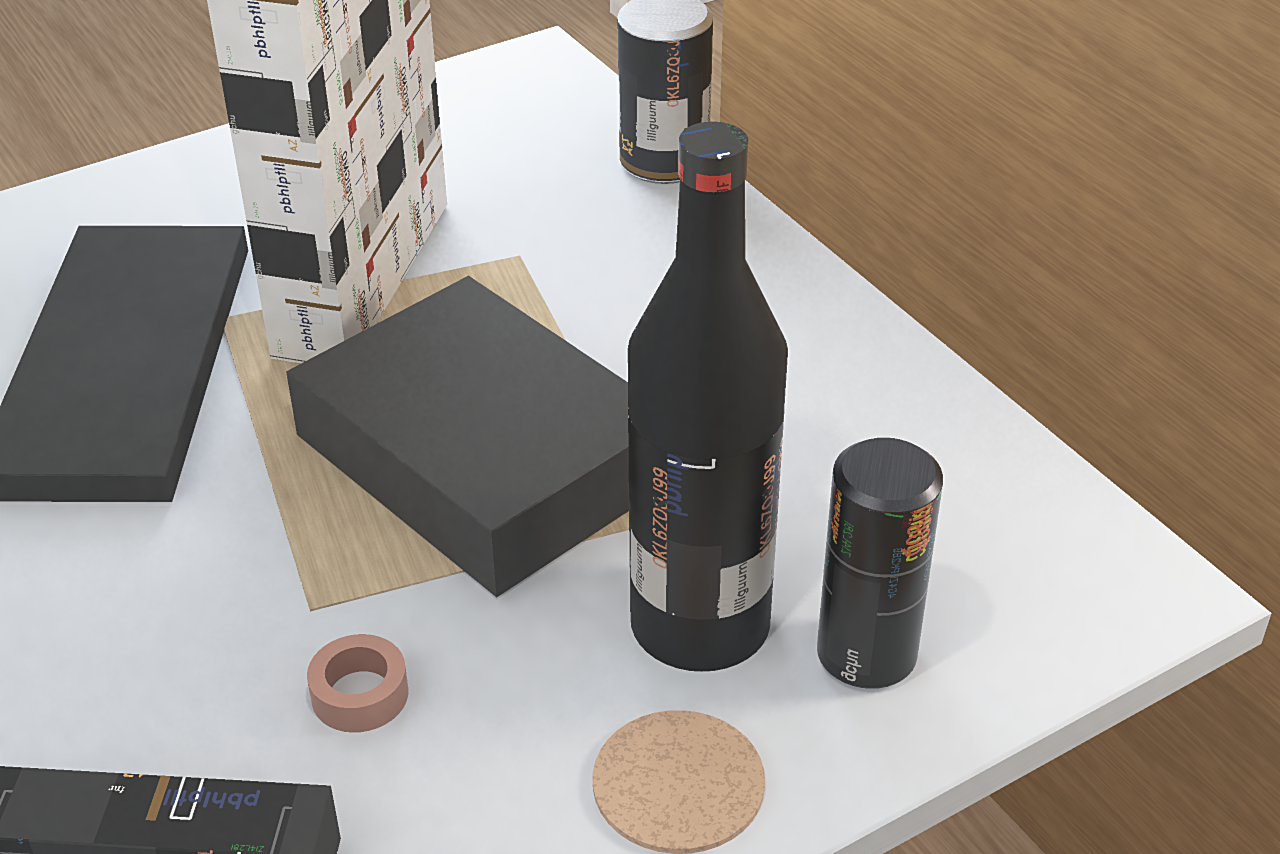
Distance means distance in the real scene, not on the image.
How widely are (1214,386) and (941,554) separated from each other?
12.14 inches

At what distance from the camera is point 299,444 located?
1.073 m

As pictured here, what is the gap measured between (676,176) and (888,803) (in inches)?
21.89

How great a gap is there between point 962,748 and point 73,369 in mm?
582

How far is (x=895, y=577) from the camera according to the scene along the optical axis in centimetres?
87.0

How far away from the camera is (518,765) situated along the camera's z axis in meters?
0.891

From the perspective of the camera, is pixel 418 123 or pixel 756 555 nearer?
pixel 756 555

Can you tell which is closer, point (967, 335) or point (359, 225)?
point (359, 225)

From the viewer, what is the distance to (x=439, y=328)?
1.075 metres

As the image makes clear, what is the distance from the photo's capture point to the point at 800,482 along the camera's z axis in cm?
104.8

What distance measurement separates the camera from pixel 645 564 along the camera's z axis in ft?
2.969

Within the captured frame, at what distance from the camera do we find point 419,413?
1.015 meters

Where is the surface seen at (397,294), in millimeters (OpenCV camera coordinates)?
(-161, -88, 1186)

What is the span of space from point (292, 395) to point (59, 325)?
184 millimetres

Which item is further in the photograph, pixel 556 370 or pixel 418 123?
pixel 418 123

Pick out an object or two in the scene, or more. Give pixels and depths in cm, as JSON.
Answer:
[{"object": "bottle", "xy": [705, 427], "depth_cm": 82.6}]

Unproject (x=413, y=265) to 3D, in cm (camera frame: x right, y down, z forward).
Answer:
(-15.4, -11.0, 121.4)

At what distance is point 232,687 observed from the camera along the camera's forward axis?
0.930 metres
